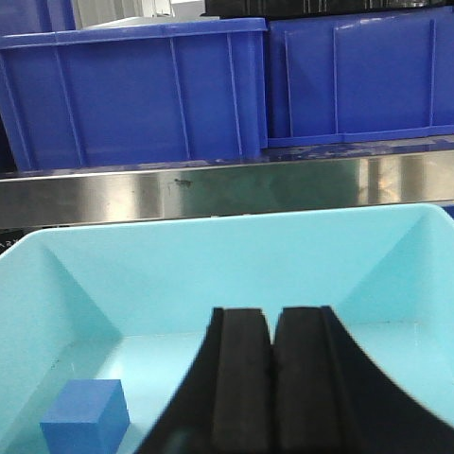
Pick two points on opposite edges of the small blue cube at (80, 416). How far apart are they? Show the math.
Physical span ≈ 5.2 cm
Endpoints: (43, 416), (129, 416)
Span in pixels = 129 − 43 = 86 px
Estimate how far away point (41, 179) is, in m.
0.51
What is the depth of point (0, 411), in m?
0.30
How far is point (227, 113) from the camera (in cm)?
57.2
